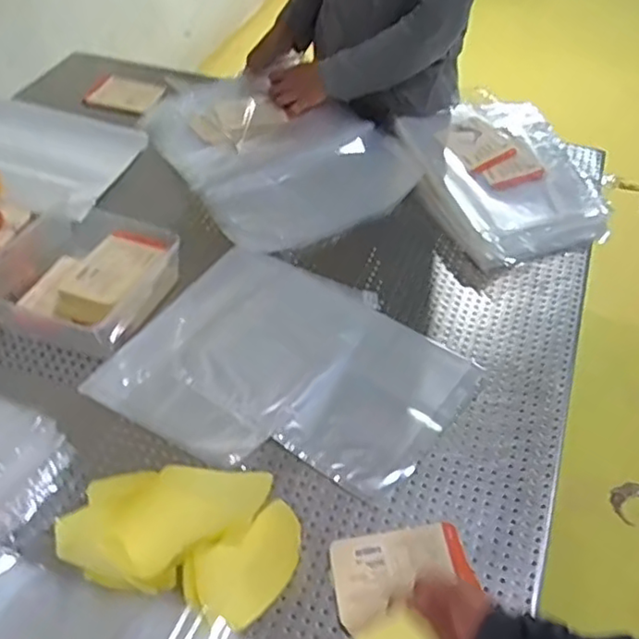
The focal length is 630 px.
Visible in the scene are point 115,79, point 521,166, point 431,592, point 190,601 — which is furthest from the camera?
point 115,79

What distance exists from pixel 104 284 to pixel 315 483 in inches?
14.64

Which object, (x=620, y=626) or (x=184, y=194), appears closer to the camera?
(x=184, y=194)

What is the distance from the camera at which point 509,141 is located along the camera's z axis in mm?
1012

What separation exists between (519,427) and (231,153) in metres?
0.67

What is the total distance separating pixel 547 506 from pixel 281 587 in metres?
0.29

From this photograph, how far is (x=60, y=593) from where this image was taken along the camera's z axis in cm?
59.0

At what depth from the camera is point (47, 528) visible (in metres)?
0.64

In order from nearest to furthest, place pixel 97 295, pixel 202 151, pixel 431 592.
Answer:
pixel 431 592 < pixel 97 295 < pixel 202 151

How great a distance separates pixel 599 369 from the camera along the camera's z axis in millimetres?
2194

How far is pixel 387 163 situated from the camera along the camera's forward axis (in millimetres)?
1048

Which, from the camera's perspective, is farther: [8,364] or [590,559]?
[590,559]

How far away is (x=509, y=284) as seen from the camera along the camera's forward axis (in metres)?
0.88

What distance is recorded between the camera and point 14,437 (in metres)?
0.71

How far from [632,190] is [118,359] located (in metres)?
2.20

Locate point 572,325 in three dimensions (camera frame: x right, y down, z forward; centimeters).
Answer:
(33.4, 0.9, 80.7)

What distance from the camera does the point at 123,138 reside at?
1.11 metres

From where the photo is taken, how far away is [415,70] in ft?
3.64

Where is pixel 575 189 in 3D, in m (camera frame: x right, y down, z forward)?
(0.401, -0.202, 0.976)

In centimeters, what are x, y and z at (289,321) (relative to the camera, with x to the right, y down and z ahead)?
(-3.5, 0.4, 83.4)

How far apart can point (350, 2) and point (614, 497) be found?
1.29 m

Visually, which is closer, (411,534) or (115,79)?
(411,534)

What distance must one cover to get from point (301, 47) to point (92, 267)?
673 millimetres
